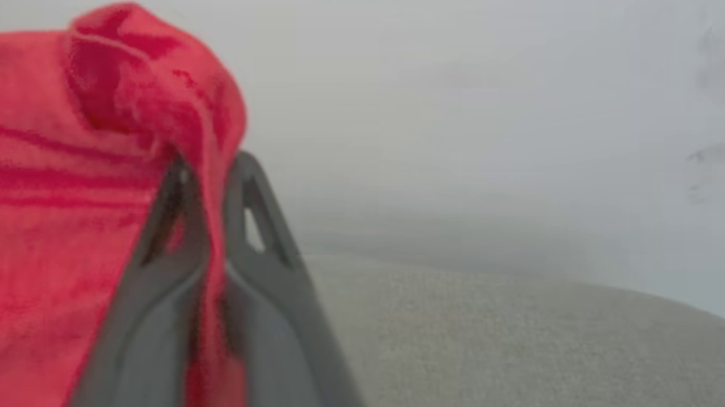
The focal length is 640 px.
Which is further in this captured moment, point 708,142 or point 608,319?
point 708,142

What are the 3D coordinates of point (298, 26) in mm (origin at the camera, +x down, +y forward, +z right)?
(-127, 444, -44)

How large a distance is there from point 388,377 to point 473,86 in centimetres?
22.6

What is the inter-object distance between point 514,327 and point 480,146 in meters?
0.161

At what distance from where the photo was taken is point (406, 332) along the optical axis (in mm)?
399

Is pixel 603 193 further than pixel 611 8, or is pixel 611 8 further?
pixel 603 193

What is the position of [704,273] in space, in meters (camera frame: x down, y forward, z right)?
(0.058, 0.646, 0.294)

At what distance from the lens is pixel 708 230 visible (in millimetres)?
607

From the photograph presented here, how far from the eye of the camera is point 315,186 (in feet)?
1.820

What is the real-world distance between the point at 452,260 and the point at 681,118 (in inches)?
8.47

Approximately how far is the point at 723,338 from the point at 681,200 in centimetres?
15.0

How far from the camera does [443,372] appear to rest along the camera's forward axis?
38.3cm

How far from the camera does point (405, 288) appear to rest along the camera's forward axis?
429 millimetres

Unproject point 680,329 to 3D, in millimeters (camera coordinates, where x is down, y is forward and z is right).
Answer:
(76, 457, 193)

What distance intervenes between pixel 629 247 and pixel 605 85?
0.184m

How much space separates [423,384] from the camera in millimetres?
375

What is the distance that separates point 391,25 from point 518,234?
24.2 centimetres

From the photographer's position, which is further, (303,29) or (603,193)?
(603,193)

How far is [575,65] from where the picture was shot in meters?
0.480

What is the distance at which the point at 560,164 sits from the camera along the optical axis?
0.547 meters

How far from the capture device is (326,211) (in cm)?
57.6
